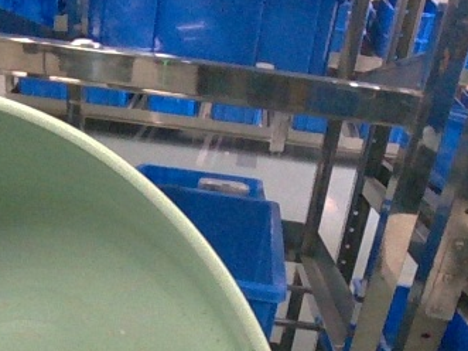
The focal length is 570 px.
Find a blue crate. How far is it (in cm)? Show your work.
Pixel: (160, 9)
Endpoints: (91, 0), (331, 31)
Size in pixels = √((331 - 91)² + (31 - 0)²) = 242 px
Actual size ≈ 43.0 cm
Distance = focal length × actual size / size in pixels = 570 × 43.0 / 242 = 101.3 cm
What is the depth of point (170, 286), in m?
0.100
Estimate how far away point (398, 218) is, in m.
0.728
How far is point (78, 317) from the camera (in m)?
0.112
